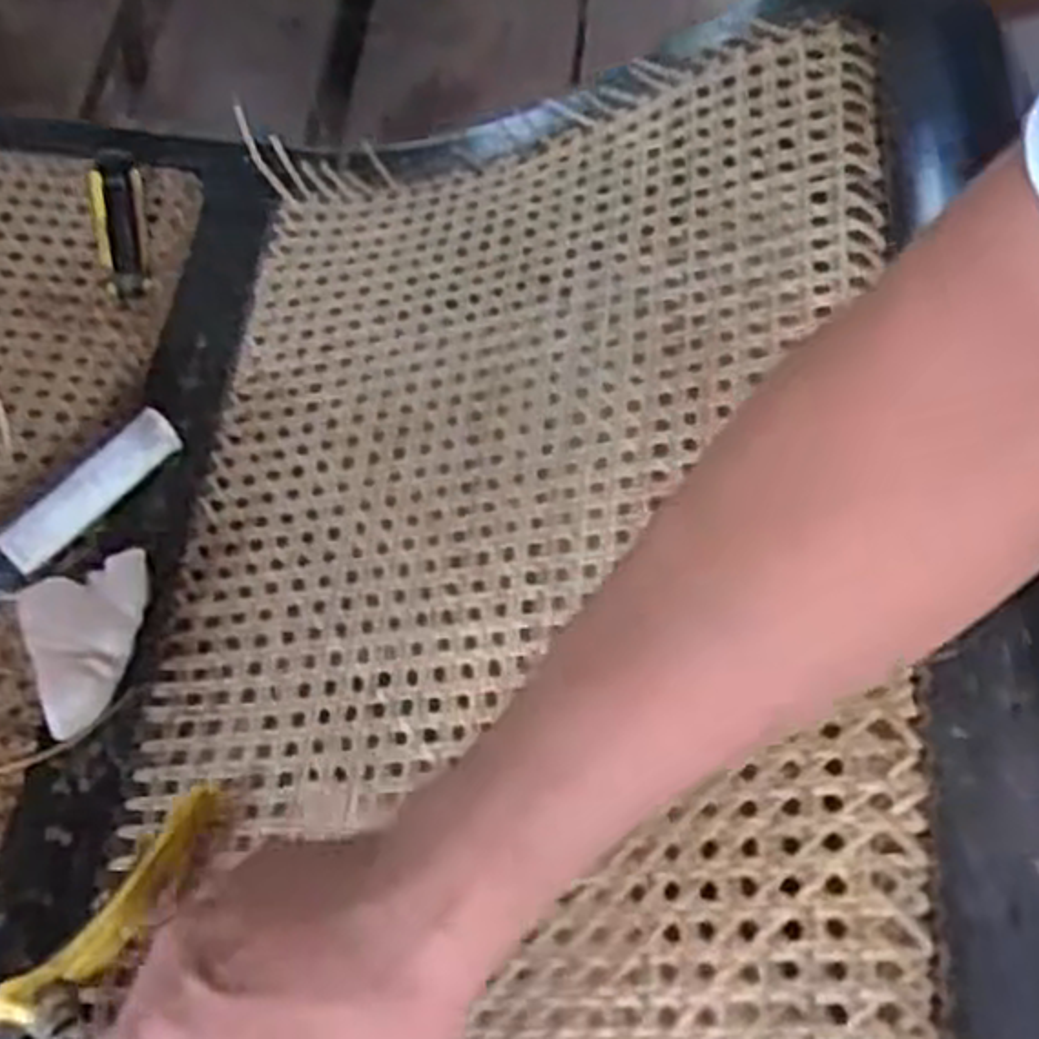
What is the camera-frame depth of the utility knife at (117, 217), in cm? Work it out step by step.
Edges: (113, 151), (122, 300)
Actual span across the view ≈ 7.2 cm
Span in the image = √((122 - 113)² + (300 - 151)²) = 149 px
Focal length ≈ 1400 px
Distance from the camera = focal length · actual span / span in the image = 1400 · 7.2 / 149 = 67.7 cm
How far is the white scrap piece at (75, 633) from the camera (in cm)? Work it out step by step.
Edges: (63, 576), (63, 743)
Actual span across the view ≈ 7.1 cm
Span in the image = 743 - 576 = 167 px
Distance from the camera = focal length · actual span / span in the image = 1400 · 7.1 / 167 = 59.5 cm
